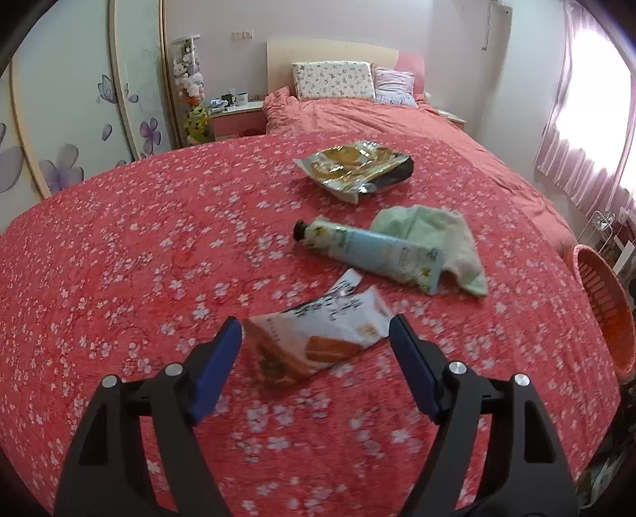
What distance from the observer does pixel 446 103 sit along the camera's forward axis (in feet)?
6.592

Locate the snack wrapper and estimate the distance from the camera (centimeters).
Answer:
(318,342), 12.8 centimeters

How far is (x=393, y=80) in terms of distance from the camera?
162.0 centimetres

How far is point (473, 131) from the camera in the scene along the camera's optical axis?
7.506 feet

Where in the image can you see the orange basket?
(603, 303)

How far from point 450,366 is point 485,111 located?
3.374 meters

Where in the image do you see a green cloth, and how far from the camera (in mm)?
[437, 238], 181 mm

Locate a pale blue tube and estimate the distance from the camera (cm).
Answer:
(369, 255), 17.0 cm

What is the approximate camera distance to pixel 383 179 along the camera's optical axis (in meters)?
0.230

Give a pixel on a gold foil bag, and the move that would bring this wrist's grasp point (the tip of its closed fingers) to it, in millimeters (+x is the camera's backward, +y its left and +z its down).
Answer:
[354,167], offset (-124, -41, -137)

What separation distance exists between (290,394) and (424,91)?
270.2cm

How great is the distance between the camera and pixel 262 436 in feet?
0.333

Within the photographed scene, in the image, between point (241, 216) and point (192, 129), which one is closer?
point (241, 216)

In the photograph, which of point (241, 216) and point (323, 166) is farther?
point (323, 166)

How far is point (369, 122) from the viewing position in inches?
48.03

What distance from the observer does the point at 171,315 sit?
14.5cm

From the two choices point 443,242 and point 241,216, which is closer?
point 443,242

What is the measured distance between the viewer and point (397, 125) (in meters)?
1.275

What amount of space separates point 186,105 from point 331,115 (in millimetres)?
1215

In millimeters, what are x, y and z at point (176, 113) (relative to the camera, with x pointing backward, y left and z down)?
(-1553, 1199, -1248)

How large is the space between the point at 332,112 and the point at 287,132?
1.442 ft

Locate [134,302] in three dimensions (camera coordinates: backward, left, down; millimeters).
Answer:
(-148, 141, 33)
